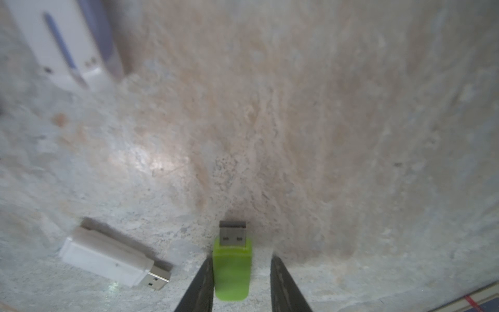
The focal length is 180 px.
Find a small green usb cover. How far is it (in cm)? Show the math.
Location: (232, 245)
Opposite edges: (212, 261), (251, 261)
Span in pixels = 251 − 212 = 39 px
Actual span ≈ 1.8 cm
Distance from the camera = focal length × actual span / span in pixels = 180 × 1.8 / 39 = 8.3 cm
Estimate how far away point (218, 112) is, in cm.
6.2
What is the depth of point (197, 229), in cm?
8.8
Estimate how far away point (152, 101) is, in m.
0.060
